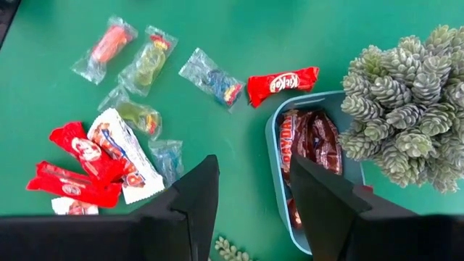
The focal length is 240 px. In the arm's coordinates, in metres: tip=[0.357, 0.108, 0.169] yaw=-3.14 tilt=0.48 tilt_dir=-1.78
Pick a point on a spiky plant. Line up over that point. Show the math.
Spiky plant: pixel (403, 80)
Where the gripper would land: (224, 160)
Error right in the image ≈ 0.139 m
Error up in the image ≈ 0.068 m
Image right, in the arm's axes = (cos(yaw), sin(yaw)) = (cos(-3.14), sin(-3.14)) = (-1.000, -0.002)
Image up, in the arm's axes = (-sin(yaw), cos(yaw)) = (0.002, -1.000)
Move = error right × image right + error up × image up = 0.139 × (-1.000, -0.002) + 0.068 × (0.002, -1.000) = (-0.139, -0.068) m
Goal = tip + move = (0.357, 0.108) + (-0.139, -0.068) = (0.218, 0.040) m
Distance to move = √((-0.139)² + (-0.068)²) = 0.155 m
Already lined up (within 0.02 m)? 0.155 ≥ 0.02, so no
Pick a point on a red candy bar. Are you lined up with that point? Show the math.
Red candy bar: pixel (268, 84)
Where the gripper would land: (224, 160)
Error right in the image ≈ 0.047 m
Error up in the image ≈ 0.086 m
Image right, in the arm's axes = (cos(yaw), sin(yaw)) = (cos(-3.14), sin(-3.14)) = (-1.000, -0.002)
Image up, in the arm's axes = (-sin(yaw), cos(yaw)) = (0.002, -1.000)
Move = error right × image right + error up × image up = 0.047 × (-1.000, -0.002) + 0.086 × (0.002, -1.000) = (-0.047, -0.086) m
Goal = tip + move = (0.357, 0.108) + (-0.047, -0.086) = (0.310, 0.022) m
Distance to move = √((-0.047)² + (-0.086)²) = 0.098 m
Lined up (within 0.02 m)? 0.098 ≥ 0.02, so no
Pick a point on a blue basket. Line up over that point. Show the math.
Blue basket: pixel (326, 101)
Where the gripper would land: (224, 160)
Error right in the image ≈ 0.108 m
Error up in the image ≈ 0.065 m
Image right, in the arm's axes = (cos(yaw), sin(yaw)) = (cos(-3.14), sin(-3.14)) = (-1.000, -0.002)
Image up, in the arm's axes = (-sin(yaw), cos(yaw)) = (0.002, -1.000)
Move = error right × image right + error up × image up = 0.108 × (-1.000, -0.002) + 0.065 × (0.002, -1.000) = (-0.108, -0.065) m
Goal = tip + move = (0.357, 0.108) + (-0.108, -0.065) = (0.249, 0.043) m
Distance to move = √((-0.108)² + (-0.065)²) = 0.126 m
Already lined up (within 0.02 m)? 0.126 ≥ 0.02, so no
